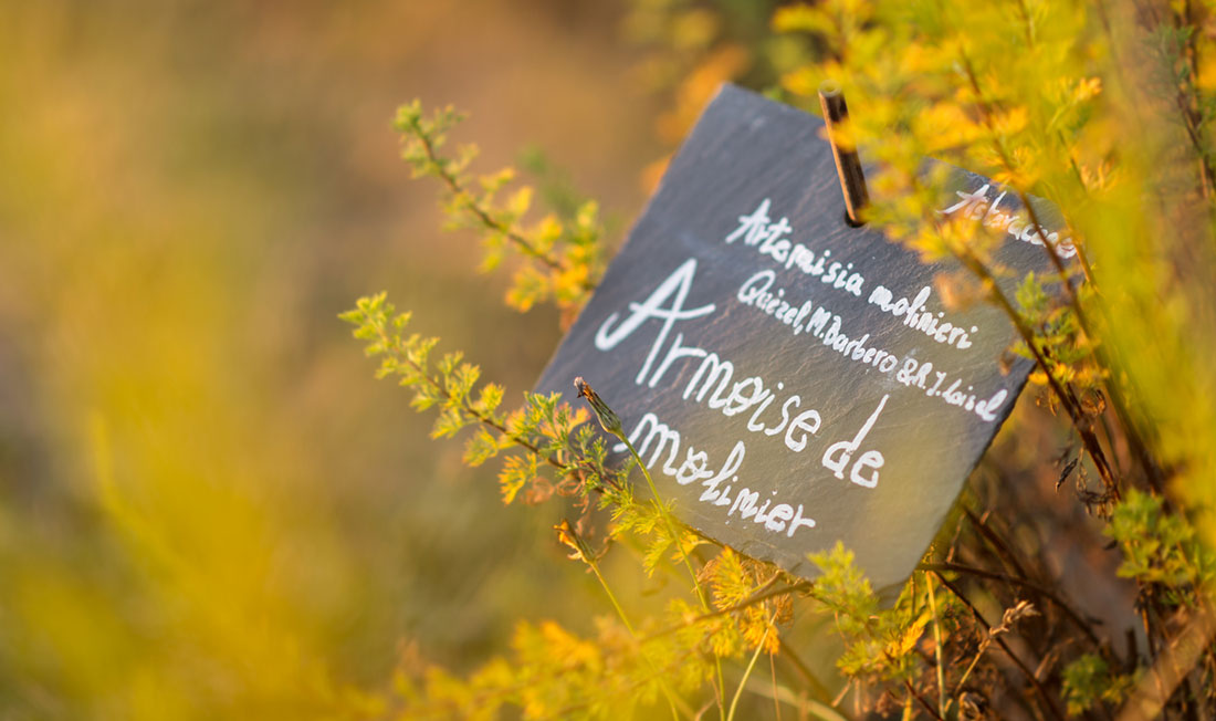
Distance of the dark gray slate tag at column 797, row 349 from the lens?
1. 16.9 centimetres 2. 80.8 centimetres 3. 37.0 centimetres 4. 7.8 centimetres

3

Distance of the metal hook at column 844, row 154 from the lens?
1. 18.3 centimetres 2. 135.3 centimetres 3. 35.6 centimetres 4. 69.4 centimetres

3

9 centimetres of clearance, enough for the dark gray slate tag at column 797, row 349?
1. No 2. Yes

1

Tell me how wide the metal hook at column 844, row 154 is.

0.8 centimetres

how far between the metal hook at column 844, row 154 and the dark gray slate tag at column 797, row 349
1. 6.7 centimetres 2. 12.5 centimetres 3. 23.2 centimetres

1

